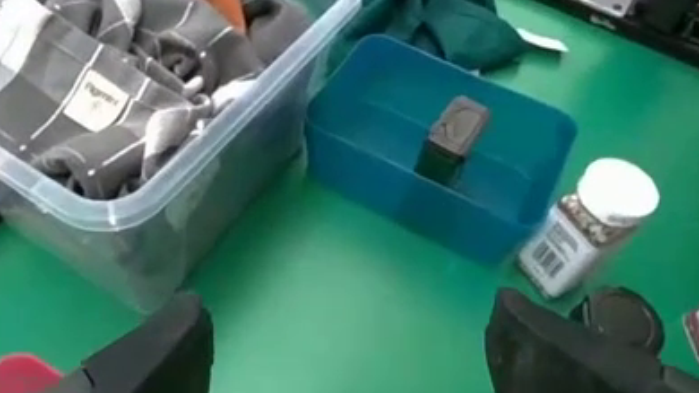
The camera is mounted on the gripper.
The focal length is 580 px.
Check the photo: how much farther is point column 526, row 104 than point column 210, row 189, in m? Roughly is fine. Format: JSON
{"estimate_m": 0.12}
Checking: how far is point column 90, row 72 from my camera right now, in m? Roughly is fine. Format: JSON
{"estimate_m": 0.30}
Checking: how far is point column 631, row 110 from my camera right now, in m? Roughly is fine. Format: JSON
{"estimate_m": 0.59}
Tell me how far into the scene point column 250, row 352 sits, measured from the camera. Measure in m. Roughly is fine. Format: JSON
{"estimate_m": 0.38}
